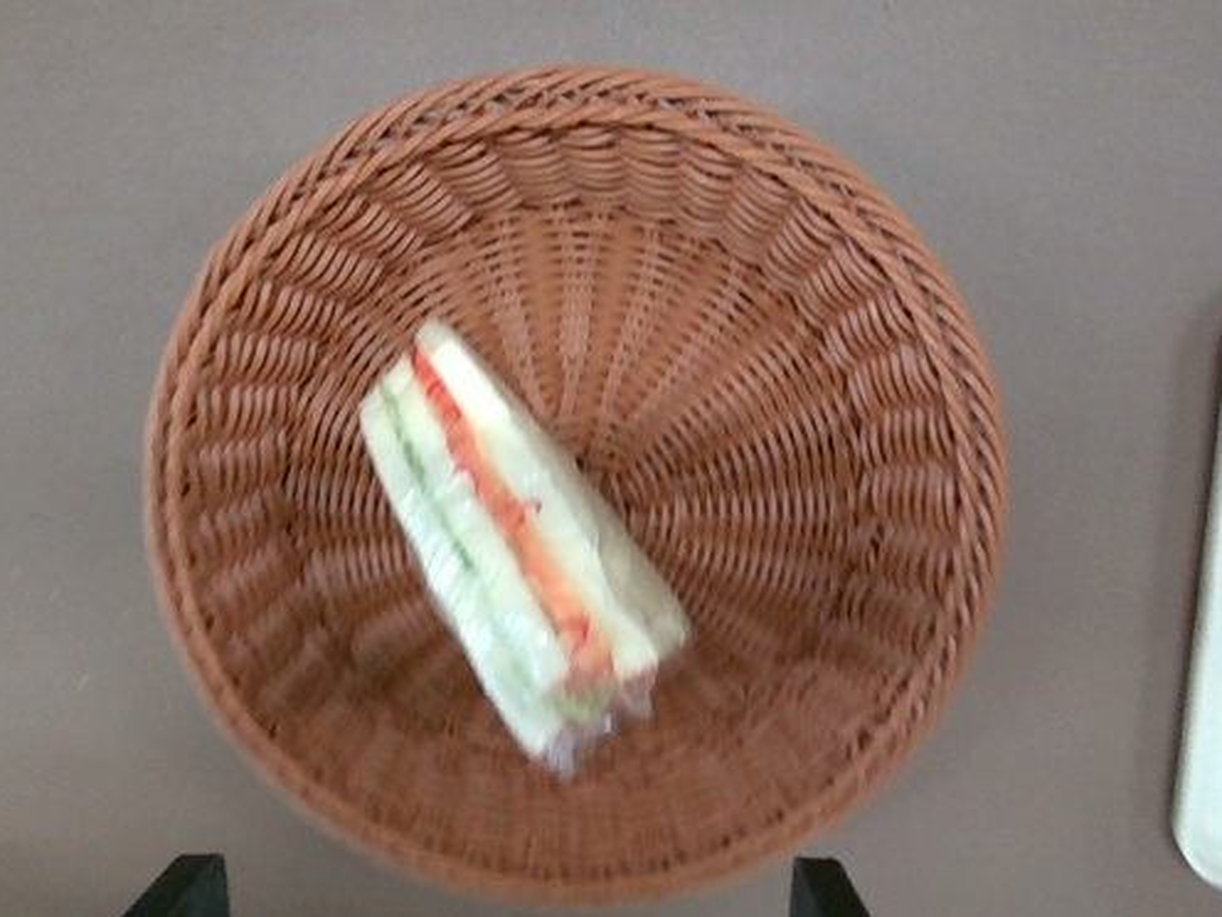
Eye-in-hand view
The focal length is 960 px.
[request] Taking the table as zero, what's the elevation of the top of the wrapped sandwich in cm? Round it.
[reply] 13
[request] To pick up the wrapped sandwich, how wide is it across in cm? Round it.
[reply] 6
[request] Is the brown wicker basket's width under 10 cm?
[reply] Nope.
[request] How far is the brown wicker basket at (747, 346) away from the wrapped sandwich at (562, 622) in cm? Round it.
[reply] 14
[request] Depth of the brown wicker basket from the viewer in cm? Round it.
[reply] 35
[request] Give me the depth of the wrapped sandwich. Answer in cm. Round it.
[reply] 27
